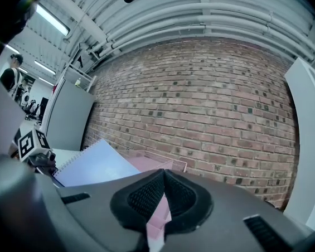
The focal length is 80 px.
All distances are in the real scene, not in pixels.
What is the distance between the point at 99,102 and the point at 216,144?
4.841ft

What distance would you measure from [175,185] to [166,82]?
2.537ft

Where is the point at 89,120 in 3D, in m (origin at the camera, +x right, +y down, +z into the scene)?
(-1.037, -0.083, 1.123)

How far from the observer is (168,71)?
73.4cm

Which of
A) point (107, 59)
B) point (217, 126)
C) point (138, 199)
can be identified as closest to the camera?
point (138, 199)

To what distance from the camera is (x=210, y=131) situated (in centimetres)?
46.9

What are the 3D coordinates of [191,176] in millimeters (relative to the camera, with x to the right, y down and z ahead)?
(36, 54, 79)

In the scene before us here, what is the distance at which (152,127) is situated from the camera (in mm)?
641

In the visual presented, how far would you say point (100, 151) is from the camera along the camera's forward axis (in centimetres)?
18.8

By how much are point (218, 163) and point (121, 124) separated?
838mm

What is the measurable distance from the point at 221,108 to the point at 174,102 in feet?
1.098

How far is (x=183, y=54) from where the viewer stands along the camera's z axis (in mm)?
724

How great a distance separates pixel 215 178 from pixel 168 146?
0.360 meters

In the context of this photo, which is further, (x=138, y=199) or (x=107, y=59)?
(x=107, y=59)

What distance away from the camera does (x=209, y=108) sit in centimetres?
50.5

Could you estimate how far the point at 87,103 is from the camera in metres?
1.011

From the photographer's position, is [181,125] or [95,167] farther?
[181,125]

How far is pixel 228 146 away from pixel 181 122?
33.9 cm

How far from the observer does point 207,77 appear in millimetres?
561

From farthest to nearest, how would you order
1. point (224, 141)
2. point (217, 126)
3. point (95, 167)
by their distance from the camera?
point (217, 126) > point (224, 141) > point (95, 167)

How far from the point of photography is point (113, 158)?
185mm

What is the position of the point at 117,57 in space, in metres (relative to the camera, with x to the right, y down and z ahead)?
(-0.843, -1.409, 1.403)

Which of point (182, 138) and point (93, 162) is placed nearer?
point (93, 162)
